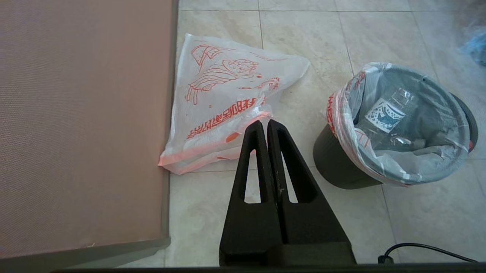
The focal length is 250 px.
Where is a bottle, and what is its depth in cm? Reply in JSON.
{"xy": [392, 107], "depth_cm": 52.1}
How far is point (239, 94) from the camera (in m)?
0.533
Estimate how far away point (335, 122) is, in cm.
47.7
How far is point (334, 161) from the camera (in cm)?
61.4
